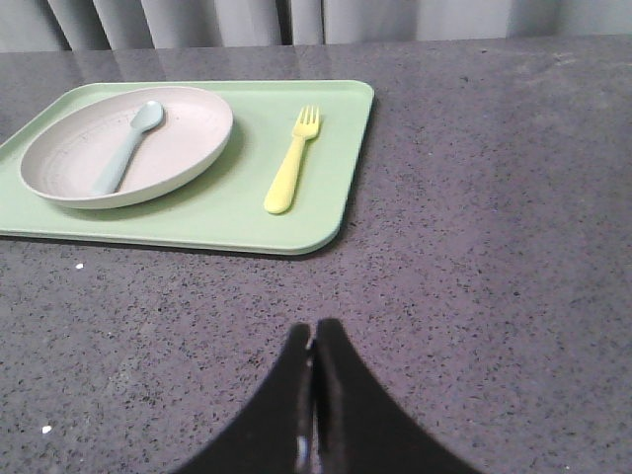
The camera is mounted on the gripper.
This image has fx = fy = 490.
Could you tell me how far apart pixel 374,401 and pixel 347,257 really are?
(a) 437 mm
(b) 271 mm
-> (b) 271 mm
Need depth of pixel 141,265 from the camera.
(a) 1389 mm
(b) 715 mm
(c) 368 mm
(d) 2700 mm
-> (c) 368 mm
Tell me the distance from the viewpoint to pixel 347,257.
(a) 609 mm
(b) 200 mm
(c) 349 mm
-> (c) 349 mm
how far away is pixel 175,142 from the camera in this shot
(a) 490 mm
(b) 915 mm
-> (a) 490 mm
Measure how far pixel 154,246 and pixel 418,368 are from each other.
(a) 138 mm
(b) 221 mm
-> (b) 221 mm
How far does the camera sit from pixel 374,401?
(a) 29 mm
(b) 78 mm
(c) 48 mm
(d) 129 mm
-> (b) 78 mm
